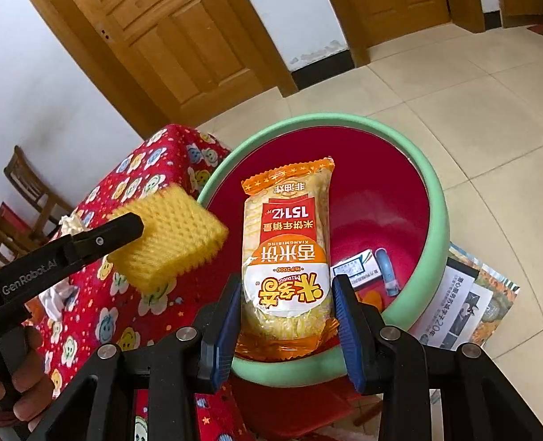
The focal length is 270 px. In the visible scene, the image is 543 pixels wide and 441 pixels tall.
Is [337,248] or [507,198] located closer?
[337,248]

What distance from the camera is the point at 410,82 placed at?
104.0 cm

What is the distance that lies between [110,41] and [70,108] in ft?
1.590

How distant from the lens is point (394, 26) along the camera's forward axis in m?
1.273

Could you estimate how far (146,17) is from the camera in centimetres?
113.3

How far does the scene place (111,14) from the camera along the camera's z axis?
1.064 metres

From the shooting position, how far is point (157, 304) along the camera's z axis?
0.588ft

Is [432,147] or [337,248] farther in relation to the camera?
[432,147]

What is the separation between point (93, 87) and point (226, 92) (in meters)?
0.849

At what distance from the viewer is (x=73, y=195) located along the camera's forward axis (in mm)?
1817

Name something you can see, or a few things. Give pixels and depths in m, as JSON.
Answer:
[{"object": "basin", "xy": [435, 217], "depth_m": 0.146}, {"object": "orange rice-cracker packet", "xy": [286, 248], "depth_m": 0.115}, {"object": "leaflet", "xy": [462, 302], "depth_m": 0.302}]

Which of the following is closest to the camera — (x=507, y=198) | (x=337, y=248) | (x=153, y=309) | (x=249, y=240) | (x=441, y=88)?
(x=249, y=240)

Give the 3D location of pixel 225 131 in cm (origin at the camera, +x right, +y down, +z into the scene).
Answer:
(-27.5, -51.6, 152.8)

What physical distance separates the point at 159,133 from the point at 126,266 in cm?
30.1

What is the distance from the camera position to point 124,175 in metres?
0.374

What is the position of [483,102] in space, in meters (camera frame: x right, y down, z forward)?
(0.844, -0.470, 0.782)

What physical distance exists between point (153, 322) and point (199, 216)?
0.280 feet

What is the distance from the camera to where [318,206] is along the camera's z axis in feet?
0.417
